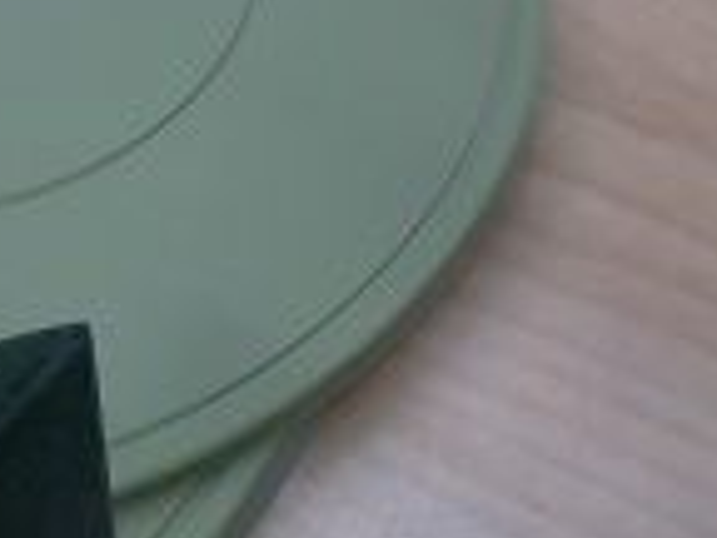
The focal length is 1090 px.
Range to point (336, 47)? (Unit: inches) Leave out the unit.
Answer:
5.9
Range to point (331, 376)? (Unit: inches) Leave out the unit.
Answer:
5.1
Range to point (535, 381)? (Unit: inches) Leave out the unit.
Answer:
5.5
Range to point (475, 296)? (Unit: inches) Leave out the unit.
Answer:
5.7
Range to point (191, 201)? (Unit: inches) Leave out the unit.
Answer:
5.5
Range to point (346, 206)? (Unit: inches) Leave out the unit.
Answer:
5.5
